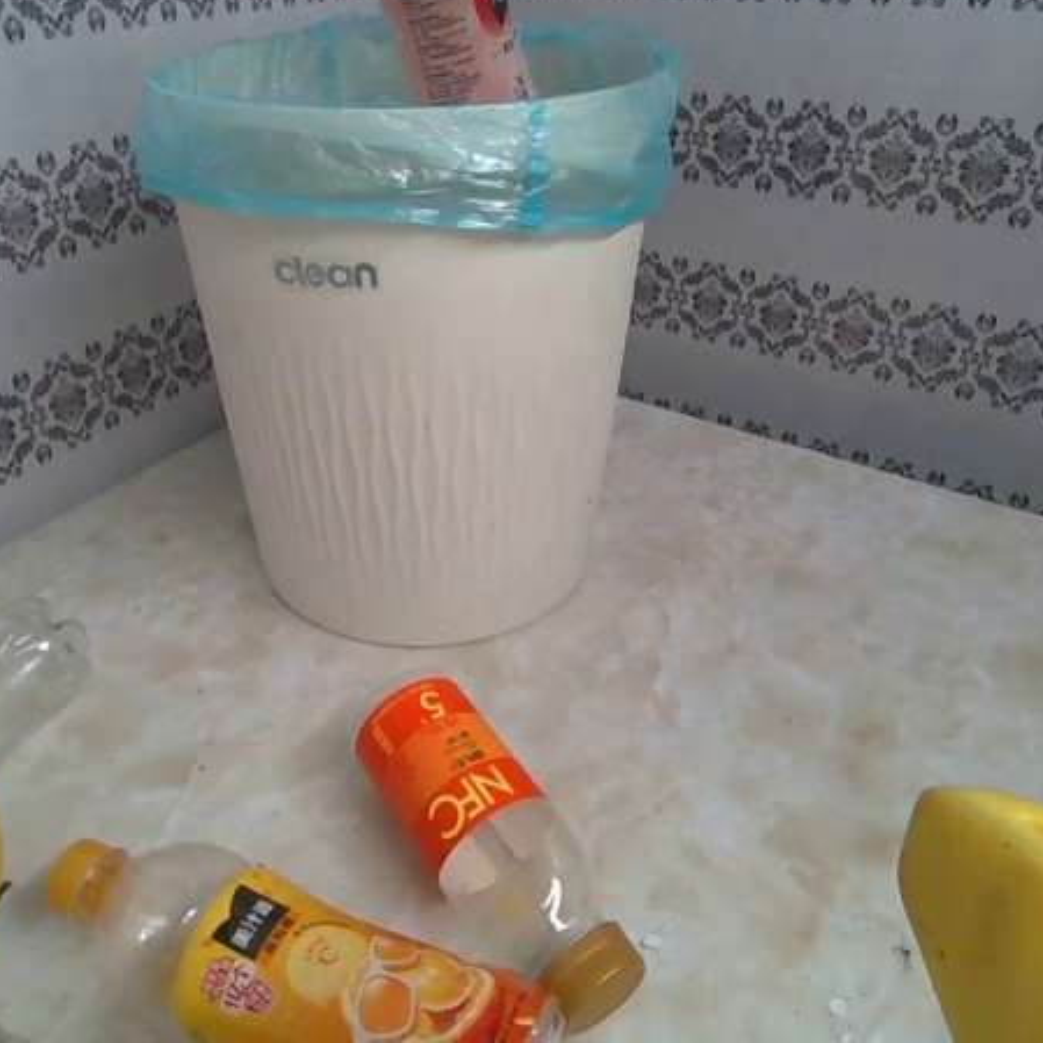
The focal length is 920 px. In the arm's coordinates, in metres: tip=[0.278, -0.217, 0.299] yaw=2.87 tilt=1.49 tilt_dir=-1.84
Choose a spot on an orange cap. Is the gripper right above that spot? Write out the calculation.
Orange cap: at (82, 874)
Where the gripper would land: below the picture
Error right in the picture ≈ -0.150 m
Error up in the picture ≈ 0.171 m
Picture right, in the arm's axes = (cos(yaw), sin(yaw)) = (cos(2.87), sin(2.87)) = (-0.963, 0.268)
Picture up, in the arm's axes = (-sin(yaw), cos(yaw)) = (-0.268, -0.963)
Move = error right × picture right + error up × picture up = -0.150 × (-0.963, 0.268) + 0.171 × (-0.268, -0.963) = (0.099, -0.205) m
Target = tip + move = (0.278, -0.217) + (0.099, -0.205) = (0.377, -0.422) m
Distance to move = √(0.099² + (-0.205)²) = 0.228 m
Lined up (within 0.02 m)? 0.228 ≥ 0.02, so no
